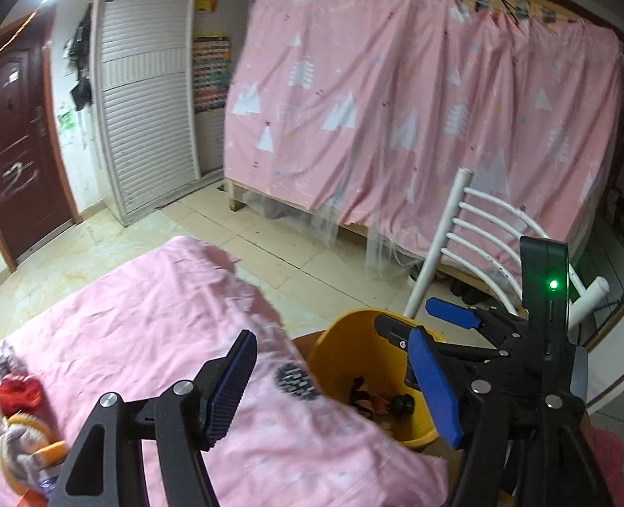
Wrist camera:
[request] Quick one: depth of the pink curtain @ x=418, y=105, in m?
[reply] 1.02m.
[request] What's the range from the camera to the pink-covered table @ x=152, y=318, in m?
[reply] 0.26m.
[request] From this vantage point, how far off is the spot at x=271, y=45, in m?
[reply] 1.21m.
[request] distance from camera to the spot at x=384, y=187, in m?
[reply] 1.24m.
[request] Compare the depth of the spot at x=216, y=144 and the spot at x=172, y=259. Which is farther?
[reply] The spot at x=216, y=144.
[request] Can you estimate how far the pink-covered table @ x=152, y=318 is from the pink curtain @ x=418, y=105, in m?
[reply] 1.24m.
